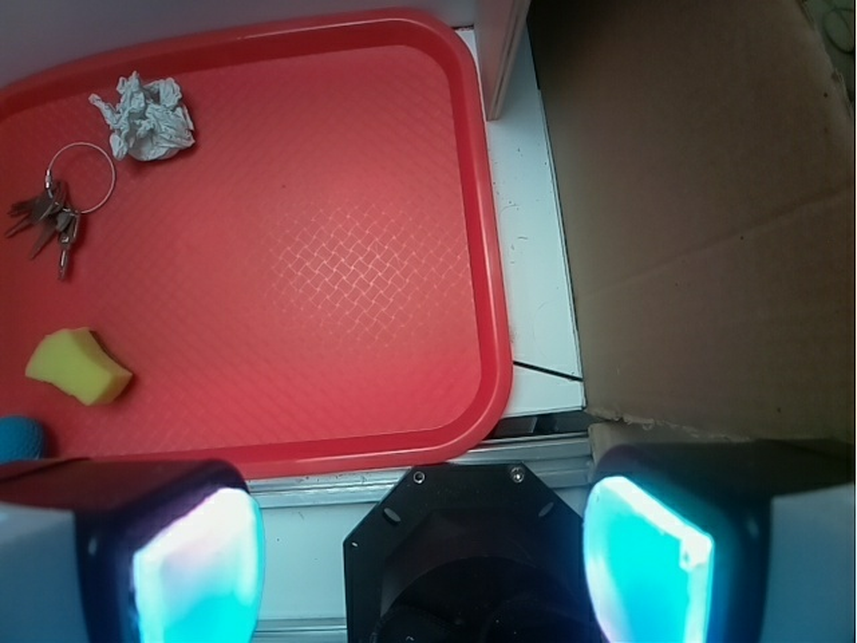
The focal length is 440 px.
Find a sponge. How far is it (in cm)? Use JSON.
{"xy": [78, 365], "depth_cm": 28.3}
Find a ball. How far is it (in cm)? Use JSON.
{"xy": [20, 436], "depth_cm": 29.6}
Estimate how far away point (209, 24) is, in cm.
31.3
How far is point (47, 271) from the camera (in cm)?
31.9
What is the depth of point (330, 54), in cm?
33.0
